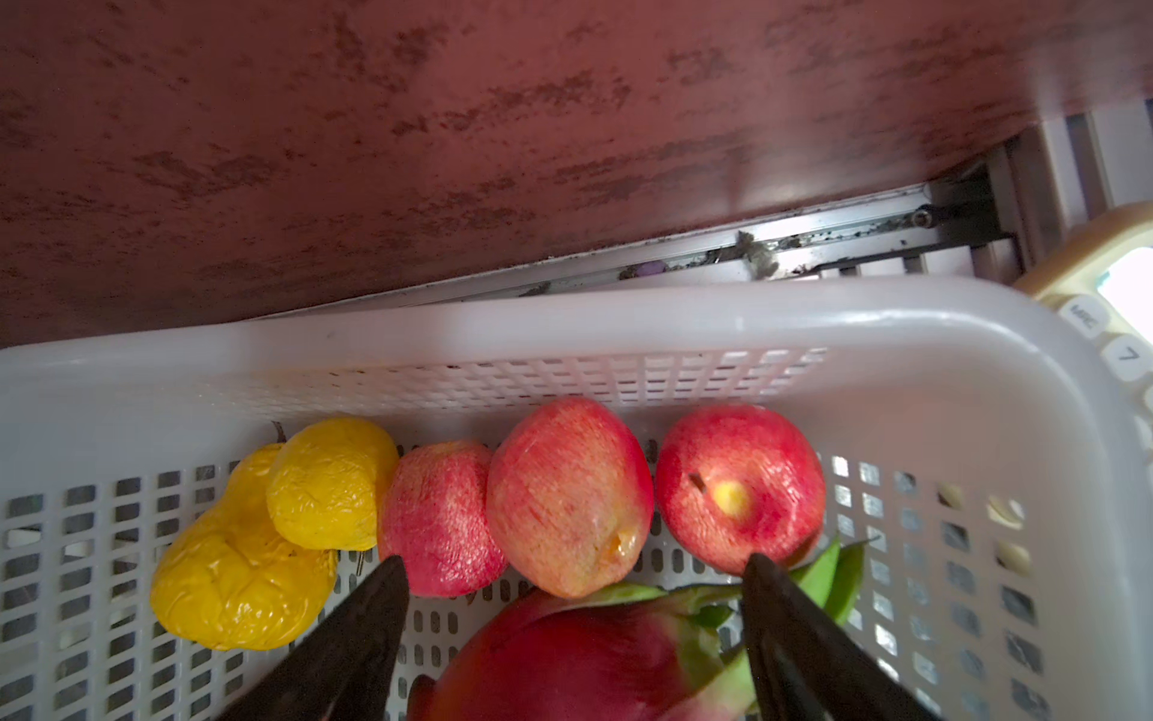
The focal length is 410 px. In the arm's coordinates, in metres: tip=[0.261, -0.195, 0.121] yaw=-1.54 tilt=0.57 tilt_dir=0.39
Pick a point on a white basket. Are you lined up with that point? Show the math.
White basket: pixel (562, 325)
Spot straight below the gripper: (585, 535)
Offset right in the image ≈ -0.002 m
Offset up in the image ≈ 0.057 m
Image right, in the arm's axes = (cos(yaw), sin(yaw)) = (cos(-1.54), sin(-1.54)) = (0.031, -1.000)
Image up, in the arm's axes = (-sin(yaw), cos(yaw)) = (1.000, 0.031)
Move = offset right × image right + offset up × image up = -0.002 × (0.031, -1.000) + 0.057 × (1.000, 0.031) = (0.057, 0.004) m
New position = tip + move = (0.261, -0.195) + (0.057, 0.004) = (0.318, -0.191) m
Distance to move = √(0.057² + 0.004²) = 0.057 m
Lined up (within 0.02 m)? 0.057 ≥ 0.02, so no
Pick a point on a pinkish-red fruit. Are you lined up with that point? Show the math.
Pinkish-red fruit: pixel (571, 493)
Spot straight below the gripper: (585, 535)
Offset right in the image ≈ -0.005 m
Offset up in the image ≈ 0.011 m
Image right, in the arm's axes = (cos(yaw), sin(yaw)) = (cos(-1.54), sin(-1.54)) = (0.031, -1.000)
Image up, in the arm's axes = (-sin(yaw), cos(yaw)) = (1.000, 0.031)
Move = offset right × image right + offset up × image up = -0.005 × (0.031, -1.000) + 0.011 × (1.000, 0.031) = (0.011, 0.005) m
New position = tip + move = (0.261, -0.195) + (0.011, 0.005) = (0.272, -0.190) m
Distance to move = √(0.011² + 0.005²) = 0.012 m
Lined up (within 0.02 m)? 0.012 < 0.02, so yes
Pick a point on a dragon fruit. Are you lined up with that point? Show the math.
Dragon fruit: pixel (562, 655)
Spot straight below the gripper: (585, 535)
Offset right in the image ≈ -0.011 m
Offset up in the image ≈ -0.044 m
Image right, in the arm's axes = (cos(yaw), sin(yaw)) = (cos(-1.54), sin(-1.54)) = (0.031, -1.000)
Image up, in the arm's axes = (-sin(yaw), cos(yaw)) = (1.000, 0.031)
Move = offset right × image right + offset up × image up = -0.011 × (0.031, -1.000) + (-0.044) × (1.000, 0.031) = (-0.044, 0.010) m
New position = tip + move = (0.261, -0.195) + (-0.044, 0.010) = (0.217, -0.185) m
Distance to move = √((-0.044)² + 0.010²) = 0.045 m
Lined up (within 0.02 m)? 0.045 ≥ 0.02, so no
